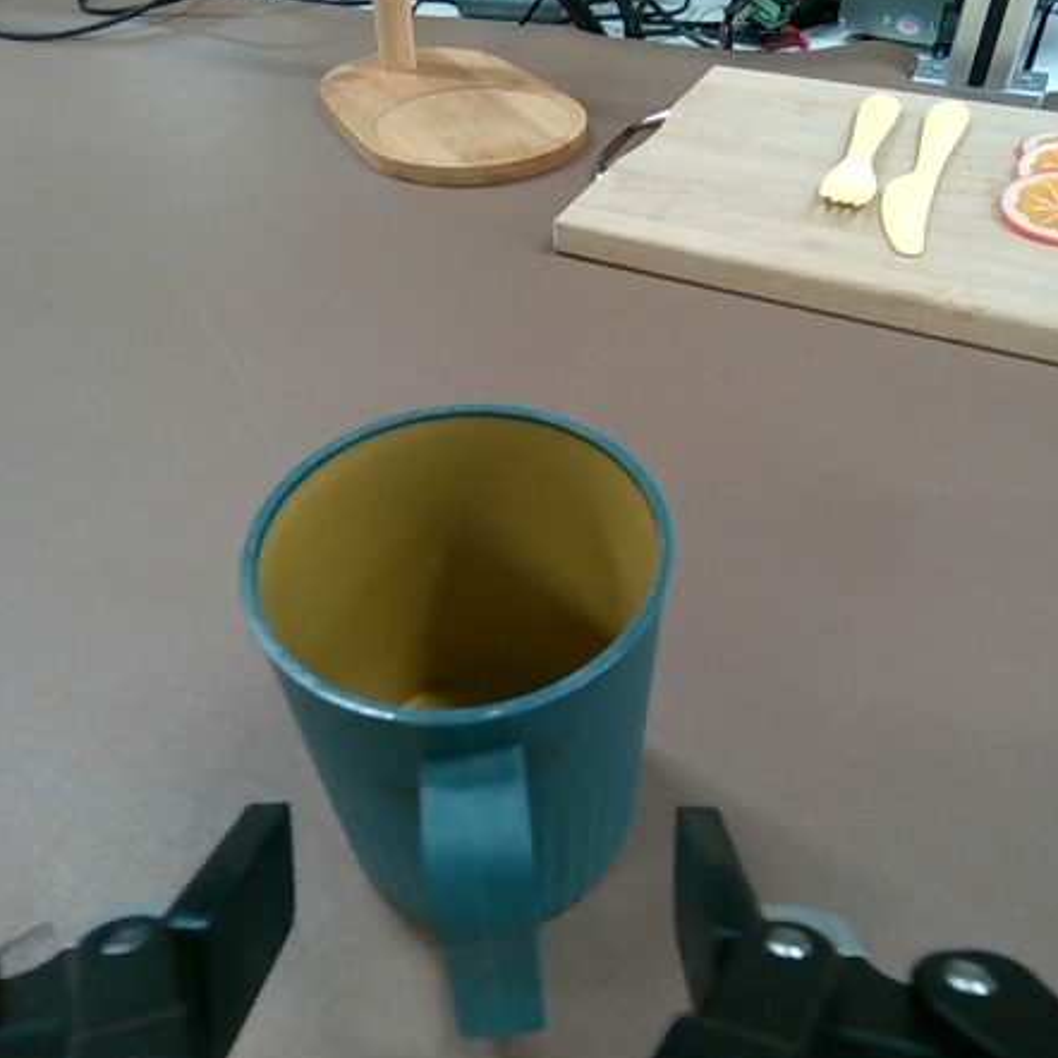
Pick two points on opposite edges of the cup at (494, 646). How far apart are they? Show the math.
Real size ≈ 11.8 cm
Edges: (390, 419), (600, 878)
Size in pixels = √((600 - 390)² + (878 - 419)²) = 505 px
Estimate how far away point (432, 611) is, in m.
0.245
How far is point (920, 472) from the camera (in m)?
0.333
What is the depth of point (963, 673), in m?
0.269
